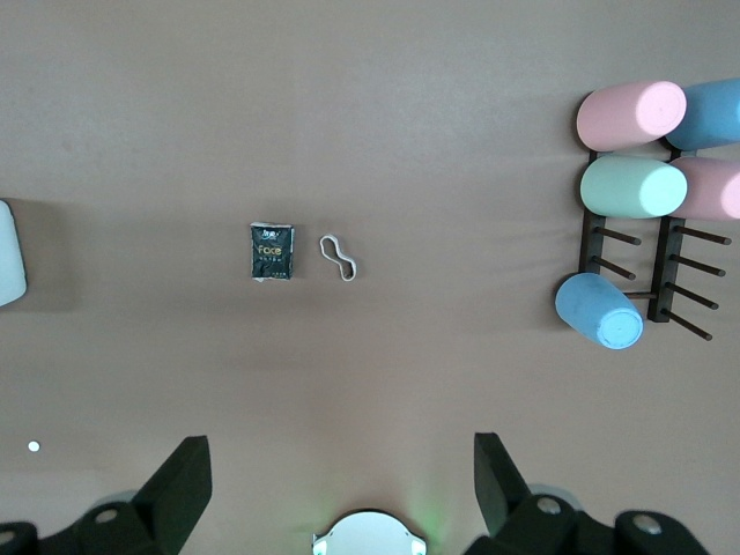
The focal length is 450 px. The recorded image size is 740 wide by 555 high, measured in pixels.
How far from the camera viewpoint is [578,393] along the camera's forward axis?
669 millimetres

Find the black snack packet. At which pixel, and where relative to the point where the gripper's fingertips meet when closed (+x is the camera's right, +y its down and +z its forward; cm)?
[271, 252], offset (-12.3, -9.5, 42.5)

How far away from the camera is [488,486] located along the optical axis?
0.129 meters

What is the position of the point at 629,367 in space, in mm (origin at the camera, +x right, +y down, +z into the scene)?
(379, 130, 656)

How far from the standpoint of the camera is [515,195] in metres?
0.590

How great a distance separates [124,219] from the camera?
60.7 centimetres

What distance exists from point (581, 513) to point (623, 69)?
1.968 feet

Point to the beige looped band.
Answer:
(338, 258)

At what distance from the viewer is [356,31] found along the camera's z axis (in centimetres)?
53.9

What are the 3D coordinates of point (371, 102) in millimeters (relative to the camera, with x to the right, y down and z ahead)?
(-1, -223, 562)

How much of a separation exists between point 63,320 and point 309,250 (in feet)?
1.253

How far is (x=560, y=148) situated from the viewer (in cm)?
57.1

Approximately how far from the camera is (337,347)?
0.655m

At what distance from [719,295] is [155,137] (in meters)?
0.799

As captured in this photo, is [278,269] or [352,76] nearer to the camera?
[352,76]

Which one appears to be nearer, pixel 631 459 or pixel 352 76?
pixel 352 76

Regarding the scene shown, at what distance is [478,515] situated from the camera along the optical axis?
733 millimetres

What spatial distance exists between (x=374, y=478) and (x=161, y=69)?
0.660 m
